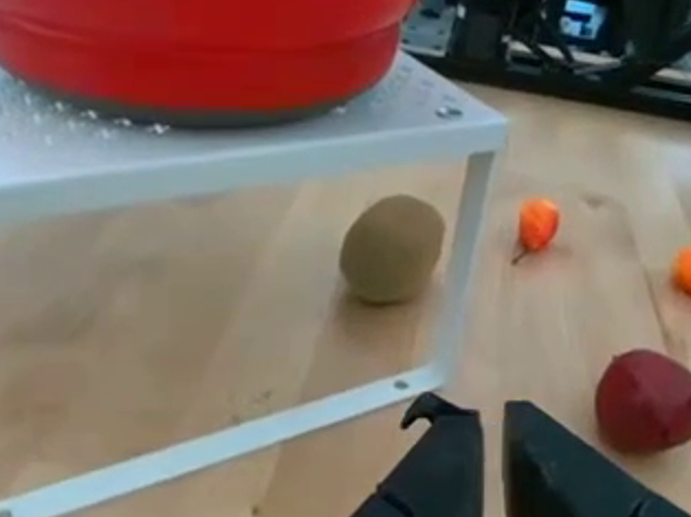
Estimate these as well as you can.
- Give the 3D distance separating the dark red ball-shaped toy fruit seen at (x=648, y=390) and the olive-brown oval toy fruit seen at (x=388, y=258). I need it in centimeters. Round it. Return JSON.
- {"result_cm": 14}
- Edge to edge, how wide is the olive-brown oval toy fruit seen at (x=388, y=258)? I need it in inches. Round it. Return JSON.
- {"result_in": 2}
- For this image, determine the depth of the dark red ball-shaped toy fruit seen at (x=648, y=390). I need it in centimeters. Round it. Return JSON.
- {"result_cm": 31}
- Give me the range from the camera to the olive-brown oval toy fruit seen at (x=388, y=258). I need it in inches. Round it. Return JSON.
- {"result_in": 15}
